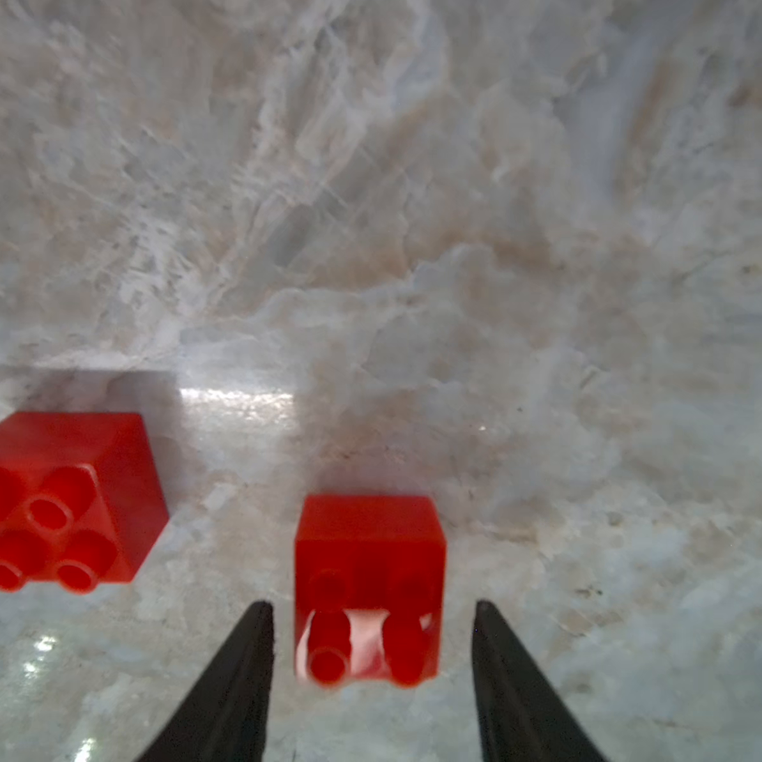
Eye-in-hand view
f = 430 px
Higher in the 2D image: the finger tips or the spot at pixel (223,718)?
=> the finger tips
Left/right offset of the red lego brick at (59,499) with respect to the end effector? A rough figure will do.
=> left by 6 centimetres
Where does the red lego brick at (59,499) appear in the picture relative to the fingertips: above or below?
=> above
